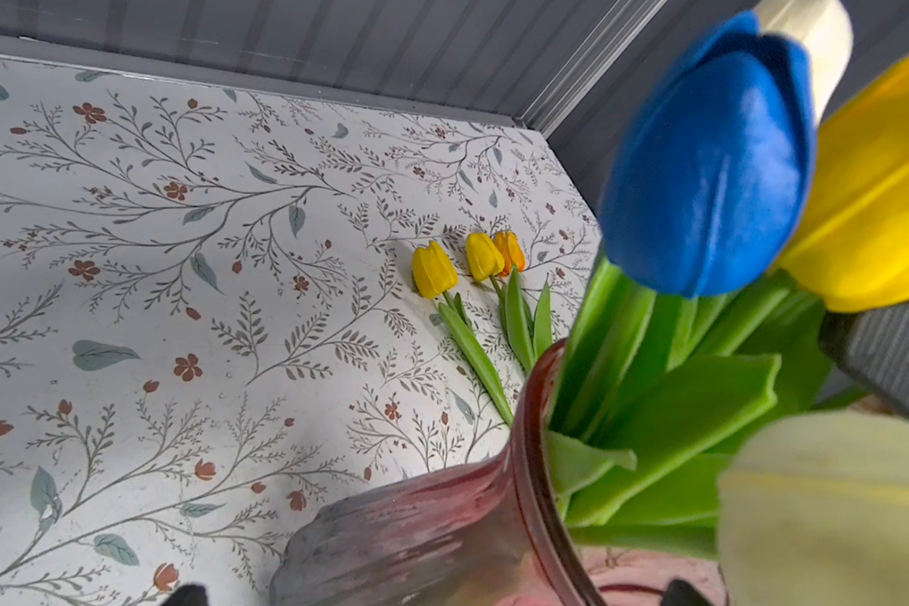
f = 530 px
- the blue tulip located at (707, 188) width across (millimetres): 29
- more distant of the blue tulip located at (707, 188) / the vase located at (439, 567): vase
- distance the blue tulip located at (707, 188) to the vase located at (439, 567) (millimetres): 162
